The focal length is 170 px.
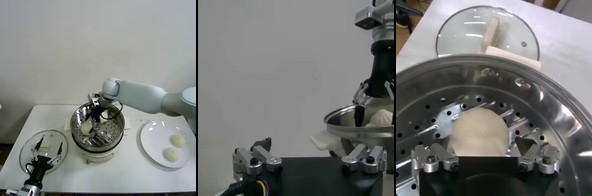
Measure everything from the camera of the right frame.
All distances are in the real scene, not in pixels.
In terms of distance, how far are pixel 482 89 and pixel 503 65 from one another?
0.228 ft

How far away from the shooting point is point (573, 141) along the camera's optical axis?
0.226 metres

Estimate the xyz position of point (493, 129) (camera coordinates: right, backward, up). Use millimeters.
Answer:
(-1, -209, -37)

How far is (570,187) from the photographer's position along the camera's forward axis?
229mm

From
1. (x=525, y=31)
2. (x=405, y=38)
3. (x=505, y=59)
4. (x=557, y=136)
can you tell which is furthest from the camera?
(x=405, y=38)

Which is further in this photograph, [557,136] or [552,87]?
[557,136]

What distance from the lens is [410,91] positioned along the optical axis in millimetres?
221

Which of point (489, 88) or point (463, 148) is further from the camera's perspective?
point (489, 88)

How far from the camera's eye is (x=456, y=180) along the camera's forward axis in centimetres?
12.7

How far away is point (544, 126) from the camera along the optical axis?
0.863 feet

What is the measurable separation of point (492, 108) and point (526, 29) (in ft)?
1.143

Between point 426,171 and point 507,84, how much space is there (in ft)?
0.529

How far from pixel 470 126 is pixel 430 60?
8.9cm

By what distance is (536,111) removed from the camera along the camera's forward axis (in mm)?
269

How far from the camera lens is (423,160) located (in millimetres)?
141

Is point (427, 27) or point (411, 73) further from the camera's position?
point (427, 27)

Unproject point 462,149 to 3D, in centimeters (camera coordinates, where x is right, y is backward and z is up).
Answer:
(-3.6, -19.7, -5.9)

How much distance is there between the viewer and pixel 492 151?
0.200 meters

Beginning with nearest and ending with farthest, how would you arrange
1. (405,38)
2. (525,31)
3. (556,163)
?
(556,163) → (525,31) → (405,38)

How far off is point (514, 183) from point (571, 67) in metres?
0.444

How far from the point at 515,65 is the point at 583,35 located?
1.449ft

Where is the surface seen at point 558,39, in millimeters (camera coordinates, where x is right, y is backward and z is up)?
(185, -531, 170)

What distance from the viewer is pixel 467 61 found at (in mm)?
207
